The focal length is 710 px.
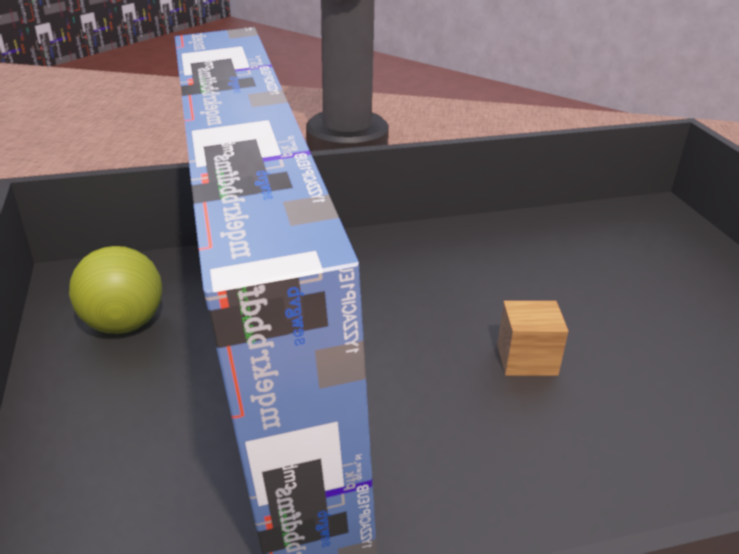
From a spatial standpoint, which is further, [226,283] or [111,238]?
[111,238]

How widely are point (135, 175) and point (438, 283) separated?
0.250 m

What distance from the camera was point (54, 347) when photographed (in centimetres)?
48.9

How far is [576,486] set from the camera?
400 millimetres

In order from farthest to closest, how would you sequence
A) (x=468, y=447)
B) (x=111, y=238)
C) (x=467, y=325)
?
(x=111, y=238)
(x=467, y=325)
(x=468, y=447)

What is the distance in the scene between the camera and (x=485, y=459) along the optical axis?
0.415 m

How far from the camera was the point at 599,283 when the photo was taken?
566 millimetres

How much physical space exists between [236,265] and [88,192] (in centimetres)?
34.7

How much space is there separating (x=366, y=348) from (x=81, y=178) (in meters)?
0.255

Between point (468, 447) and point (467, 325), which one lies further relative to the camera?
point (467, 325)

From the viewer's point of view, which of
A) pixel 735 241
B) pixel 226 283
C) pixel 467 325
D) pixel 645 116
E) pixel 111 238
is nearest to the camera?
pixel 226 283

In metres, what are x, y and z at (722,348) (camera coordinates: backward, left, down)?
(-0.503, -0.249, 0.050)

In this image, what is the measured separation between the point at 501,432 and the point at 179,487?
19.0 cm

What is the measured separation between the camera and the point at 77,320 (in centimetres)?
51.3

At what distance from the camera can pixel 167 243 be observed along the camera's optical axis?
0.593 metres

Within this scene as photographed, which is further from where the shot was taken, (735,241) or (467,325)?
(735,241)

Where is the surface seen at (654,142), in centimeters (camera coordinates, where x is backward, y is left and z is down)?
(-66.1, -26.4, -12.4)

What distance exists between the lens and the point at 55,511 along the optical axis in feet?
1.245

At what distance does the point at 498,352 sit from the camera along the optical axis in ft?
1.622

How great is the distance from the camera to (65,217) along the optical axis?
1.832 feet

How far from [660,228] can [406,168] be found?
235mm

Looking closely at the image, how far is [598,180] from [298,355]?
0.482 meters

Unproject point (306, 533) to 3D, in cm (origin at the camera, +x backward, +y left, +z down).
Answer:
(-33.1, 2.9, 11.9)
